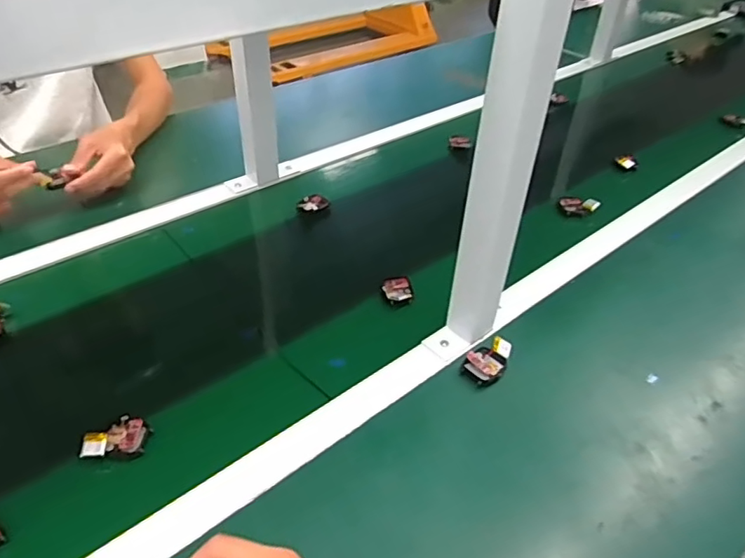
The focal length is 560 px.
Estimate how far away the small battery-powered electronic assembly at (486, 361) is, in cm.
60.6
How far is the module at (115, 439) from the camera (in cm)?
51.8
